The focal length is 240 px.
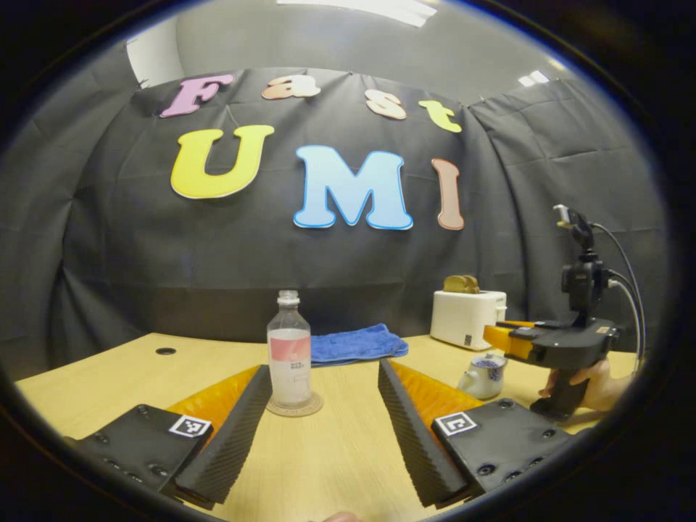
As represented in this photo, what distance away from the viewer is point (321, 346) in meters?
0.53

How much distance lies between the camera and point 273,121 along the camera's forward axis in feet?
2.19

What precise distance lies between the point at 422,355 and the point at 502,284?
538mm

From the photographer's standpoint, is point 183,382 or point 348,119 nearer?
point 183,382

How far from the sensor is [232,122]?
63.1 cm

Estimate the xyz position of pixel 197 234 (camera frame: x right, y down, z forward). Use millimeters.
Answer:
(-437, -91, 570)

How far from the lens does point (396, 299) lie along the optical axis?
0.70 meters

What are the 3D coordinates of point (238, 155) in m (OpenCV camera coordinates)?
(-0.344, -0.396, 0.621)

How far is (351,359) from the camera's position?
49.0 cm

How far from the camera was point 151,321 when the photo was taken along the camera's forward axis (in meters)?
0.51

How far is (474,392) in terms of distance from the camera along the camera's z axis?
0.26 m

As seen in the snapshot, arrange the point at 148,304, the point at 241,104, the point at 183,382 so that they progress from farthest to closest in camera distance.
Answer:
the point at 241,104, the point at 148,304, the point at 183,382

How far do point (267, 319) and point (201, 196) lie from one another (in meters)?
0.47

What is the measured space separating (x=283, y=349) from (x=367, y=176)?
2.076 ft

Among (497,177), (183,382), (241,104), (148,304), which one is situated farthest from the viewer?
(497,177)

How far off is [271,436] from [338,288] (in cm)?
48.2

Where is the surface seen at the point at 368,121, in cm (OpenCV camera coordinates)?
(10.0, -62.0, 75.4)

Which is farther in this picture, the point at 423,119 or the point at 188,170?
the point at 423,119

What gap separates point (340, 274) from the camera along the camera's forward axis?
0.65m

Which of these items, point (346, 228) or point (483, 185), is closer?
point (346, 228)

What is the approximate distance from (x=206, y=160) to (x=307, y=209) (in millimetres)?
408

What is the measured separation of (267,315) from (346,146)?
670mm

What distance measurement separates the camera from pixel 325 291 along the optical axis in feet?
2.10
